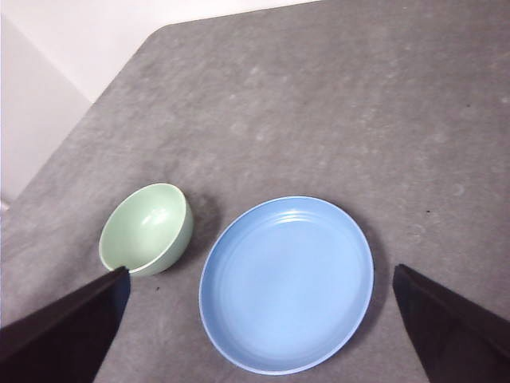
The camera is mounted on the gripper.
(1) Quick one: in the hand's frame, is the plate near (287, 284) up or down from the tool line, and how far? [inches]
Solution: down 6.8
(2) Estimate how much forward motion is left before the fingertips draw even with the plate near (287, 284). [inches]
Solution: 9.3
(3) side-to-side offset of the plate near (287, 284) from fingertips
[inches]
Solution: right 1.1
